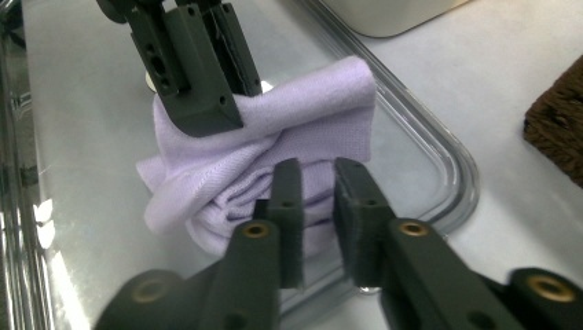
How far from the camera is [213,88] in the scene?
0.082 metres

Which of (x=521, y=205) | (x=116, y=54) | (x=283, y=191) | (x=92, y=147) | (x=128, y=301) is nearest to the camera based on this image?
(x=128, y=301)

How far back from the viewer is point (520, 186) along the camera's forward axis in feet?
0.437

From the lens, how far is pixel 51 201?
5.71 inches

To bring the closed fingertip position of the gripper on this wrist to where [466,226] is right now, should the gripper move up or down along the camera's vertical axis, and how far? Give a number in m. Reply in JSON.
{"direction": "down", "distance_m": 0.020}

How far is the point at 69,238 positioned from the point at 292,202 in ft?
0.404

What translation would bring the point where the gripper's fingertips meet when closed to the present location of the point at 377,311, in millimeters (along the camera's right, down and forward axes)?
(24, 50, 1)

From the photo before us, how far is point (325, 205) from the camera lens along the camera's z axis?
4.01 inches

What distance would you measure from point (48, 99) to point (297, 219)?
189mm

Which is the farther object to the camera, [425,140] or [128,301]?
[425,140]

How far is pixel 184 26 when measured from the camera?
7.8cm

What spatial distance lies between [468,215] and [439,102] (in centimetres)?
6.2

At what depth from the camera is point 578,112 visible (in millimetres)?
119

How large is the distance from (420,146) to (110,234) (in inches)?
5.93

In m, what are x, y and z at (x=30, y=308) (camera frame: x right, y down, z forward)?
(-0.107, 0.059, 0.122)

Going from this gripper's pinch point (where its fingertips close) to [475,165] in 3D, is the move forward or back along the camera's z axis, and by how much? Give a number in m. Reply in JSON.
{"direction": "forward", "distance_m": 0.026}

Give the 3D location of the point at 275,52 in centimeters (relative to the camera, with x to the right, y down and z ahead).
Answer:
(-0.9, -6.8, 18.1)

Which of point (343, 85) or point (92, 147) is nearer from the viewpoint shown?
point (343, 85)

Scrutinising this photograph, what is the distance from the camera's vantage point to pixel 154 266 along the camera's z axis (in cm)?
12.7

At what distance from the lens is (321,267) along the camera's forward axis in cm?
12.1

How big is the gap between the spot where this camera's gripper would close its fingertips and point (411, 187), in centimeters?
5.2

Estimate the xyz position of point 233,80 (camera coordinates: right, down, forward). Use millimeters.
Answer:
(-19, -27, 97)

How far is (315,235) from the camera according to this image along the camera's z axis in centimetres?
10.4

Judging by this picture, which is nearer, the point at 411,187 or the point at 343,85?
the point at 343,85

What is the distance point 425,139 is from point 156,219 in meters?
0.124

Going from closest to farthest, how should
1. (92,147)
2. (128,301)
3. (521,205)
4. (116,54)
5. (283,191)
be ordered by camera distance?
(128,301) → (283,191) → (521,205) → (92,147) → (116,54)
